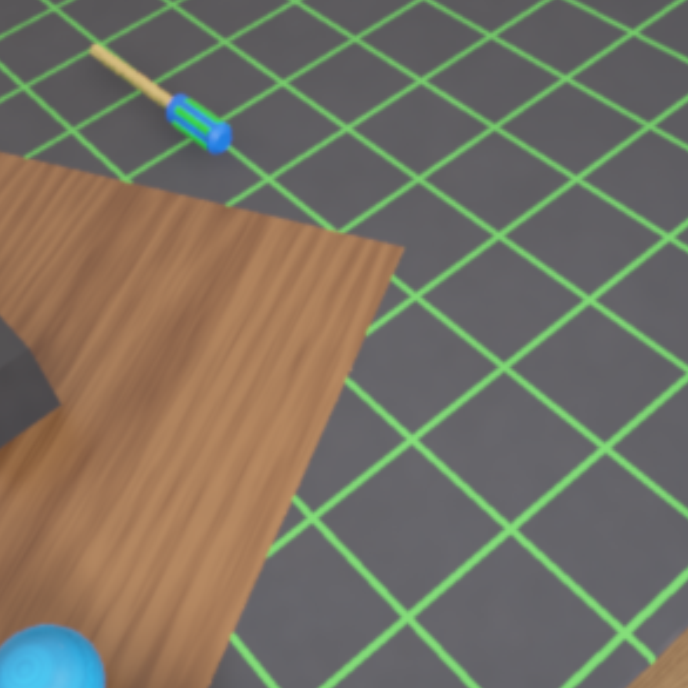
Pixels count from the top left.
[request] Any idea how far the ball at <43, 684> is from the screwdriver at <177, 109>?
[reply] Roughly 32.9 centimetres
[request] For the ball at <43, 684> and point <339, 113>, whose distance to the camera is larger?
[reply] Point <339, 113>
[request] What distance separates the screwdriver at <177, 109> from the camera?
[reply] Roughly 47.5 centimetres
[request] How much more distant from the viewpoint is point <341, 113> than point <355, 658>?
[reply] Roughly 19.3 centimetres
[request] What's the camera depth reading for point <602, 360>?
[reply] Roughly 38.4 centimetres
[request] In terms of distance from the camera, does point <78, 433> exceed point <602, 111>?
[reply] No
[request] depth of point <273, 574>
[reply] Roughly 32.2 centimetres
